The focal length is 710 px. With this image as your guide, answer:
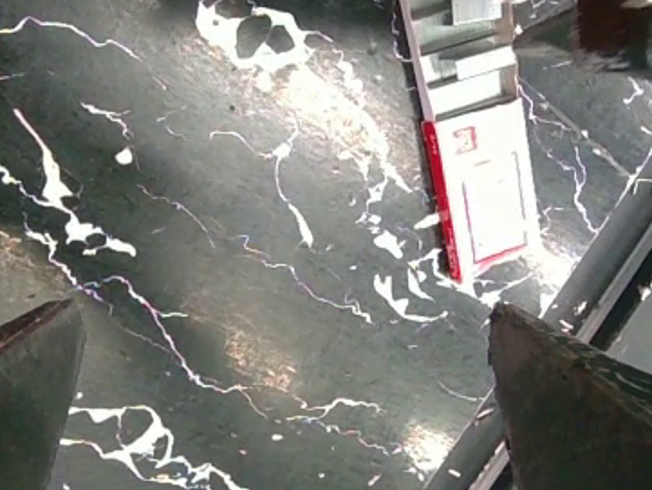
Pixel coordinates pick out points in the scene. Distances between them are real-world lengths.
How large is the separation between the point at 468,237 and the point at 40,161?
16.6 centimetres

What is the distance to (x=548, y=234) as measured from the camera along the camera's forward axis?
0.316 m

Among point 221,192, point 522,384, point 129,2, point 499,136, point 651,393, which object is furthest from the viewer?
point 499,136

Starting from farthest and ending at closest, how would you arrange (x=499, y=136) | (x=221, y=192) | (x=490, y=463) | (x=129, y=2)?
1. (x=490, y=463)
2. (x=499, y=136)
3. (x=221, y=192)
4. (x=129, y=2)

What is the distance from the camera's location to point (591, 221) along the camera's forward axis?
0.322 meters

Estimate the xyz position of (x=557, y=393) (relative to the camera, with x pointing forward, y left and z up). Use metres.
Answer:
(0.113, -0.036, -0.023)

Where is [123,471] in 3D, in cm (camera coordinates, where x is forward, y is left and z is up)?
(27.7, 8.0, -8.9)

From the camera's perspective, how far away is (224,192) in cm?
26.0

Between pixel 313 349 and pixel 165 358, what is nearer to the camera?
pixel 165 358

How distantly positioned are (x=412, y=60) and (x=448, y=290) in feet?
0.324

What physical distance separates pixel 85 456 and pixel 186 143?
0.418ft

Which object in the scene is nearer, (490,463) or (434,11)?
(434,11)

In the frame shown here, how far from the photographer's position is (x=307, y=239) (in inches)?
10.90

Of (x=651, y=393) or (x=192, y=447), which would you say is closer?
(x=651, y=393)

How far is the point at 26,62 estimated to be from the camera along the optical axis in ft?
0.738

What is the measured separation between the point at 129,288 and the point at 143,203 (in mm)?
32

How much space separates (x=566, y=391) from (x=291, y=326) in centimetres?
18.3

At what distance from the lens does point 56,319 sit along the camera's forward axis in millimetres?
132

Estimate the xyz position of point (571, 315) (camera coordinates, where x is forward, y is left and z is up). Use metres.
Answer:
(0.354, -0.121, -0.035)

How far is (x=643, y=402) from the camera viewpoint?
0.306 ft

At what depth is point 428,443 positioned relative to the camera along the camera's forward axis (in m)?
0.325

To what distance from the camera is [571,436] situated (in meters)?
0.107
